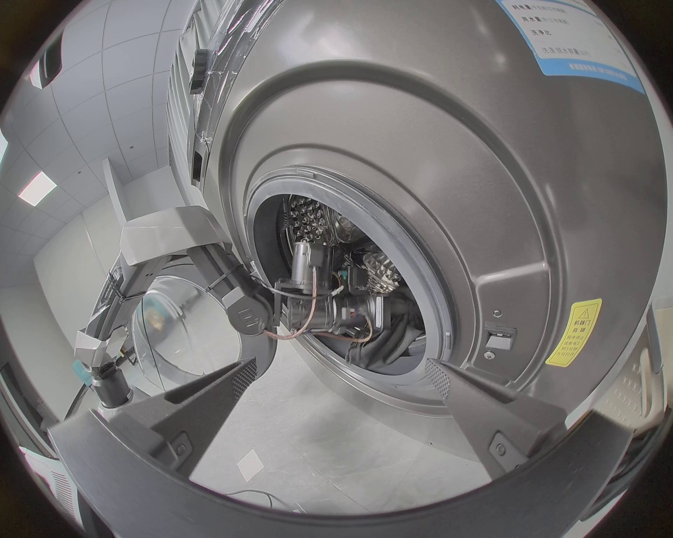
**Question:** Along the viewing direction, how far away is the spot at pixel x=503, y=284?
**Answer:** About 7.7 cm from the camera.

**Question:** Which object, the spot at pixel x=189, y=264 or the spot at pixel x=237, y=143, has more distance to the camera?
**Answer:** The more distant is the spot at pixel x=189, y=264.

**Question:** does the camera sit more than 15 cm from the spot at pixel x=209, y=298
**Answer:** Yes

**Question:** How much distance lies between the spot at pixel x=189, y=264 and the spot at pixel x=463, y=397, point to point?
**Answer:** About 43.1 cm, straight-line.

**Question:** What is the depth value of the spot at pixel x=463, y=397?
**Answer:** Approximately 6.1 cm.

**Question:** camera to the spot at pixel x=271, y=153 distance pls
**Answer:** I'd estimate 14.1 cm.

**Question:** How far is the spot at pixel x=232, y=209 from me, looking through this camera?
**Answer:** Roughly 27.6 cm.

